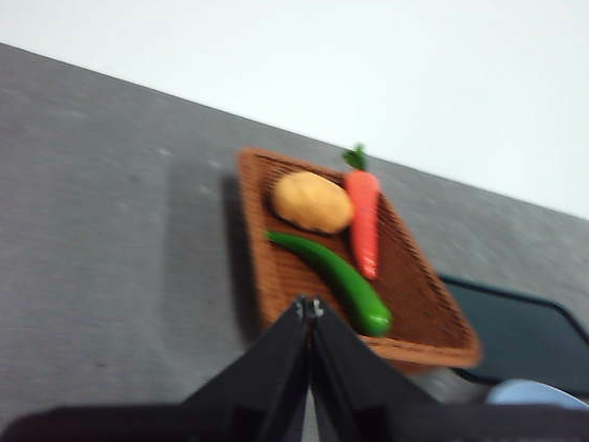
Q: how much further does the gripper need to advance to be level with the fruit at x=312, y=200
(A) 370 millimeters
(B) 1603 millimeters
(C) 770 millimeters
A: A
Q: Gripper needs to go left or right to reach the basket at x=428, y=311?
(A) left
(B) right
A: B
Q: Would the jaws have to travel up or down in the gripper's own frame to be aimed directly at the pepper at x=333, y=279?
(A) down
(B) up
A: A
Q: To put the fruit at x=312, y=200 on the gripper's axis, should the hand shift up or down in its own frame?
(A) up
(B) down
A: B
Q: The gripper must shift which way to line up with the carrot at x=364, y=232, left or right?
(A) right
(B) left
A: A
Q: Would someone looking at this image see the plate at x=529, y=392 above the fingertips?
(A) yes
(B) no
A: B
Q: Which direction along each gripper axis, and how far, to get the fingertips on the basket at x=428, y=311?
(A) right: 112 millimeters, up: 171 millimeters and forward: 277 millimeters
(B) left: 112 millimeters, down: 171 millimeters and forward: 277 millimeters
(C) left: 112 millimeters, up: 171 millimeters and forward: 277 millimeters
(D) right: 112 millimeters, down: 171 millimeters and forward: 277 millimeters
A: D
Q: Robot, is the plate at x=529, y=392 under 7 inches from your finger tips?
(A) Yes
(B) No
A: B
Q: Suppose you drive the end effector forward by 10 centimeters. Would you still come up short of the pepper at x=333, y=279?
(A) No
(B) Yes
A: B
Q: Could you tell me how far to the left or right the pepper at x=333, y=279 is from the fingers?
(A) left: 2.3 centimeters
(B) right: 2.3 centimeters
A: B
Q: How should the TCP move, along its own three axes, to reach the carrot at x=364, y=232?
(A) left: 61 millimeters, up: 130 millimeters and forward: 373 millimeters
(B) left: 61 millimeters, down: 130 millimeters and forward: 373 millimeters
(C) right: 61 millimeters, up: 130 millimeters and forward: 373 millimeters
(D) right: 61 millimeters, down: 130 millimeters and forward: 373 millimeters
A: D
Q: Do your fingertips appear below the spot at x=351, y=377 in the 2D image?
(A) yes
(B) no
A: B
